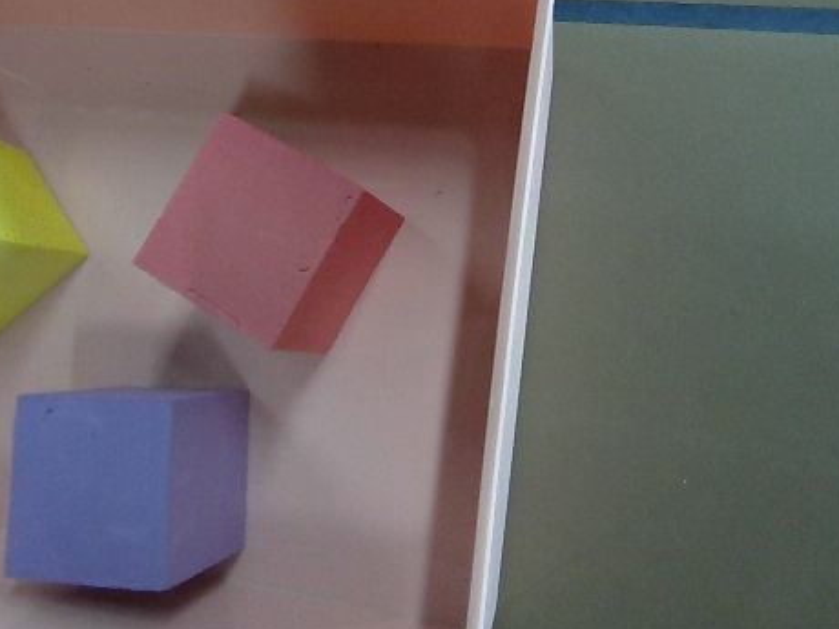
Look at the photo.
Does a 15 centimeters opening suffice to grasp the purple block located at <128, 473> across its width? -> yes
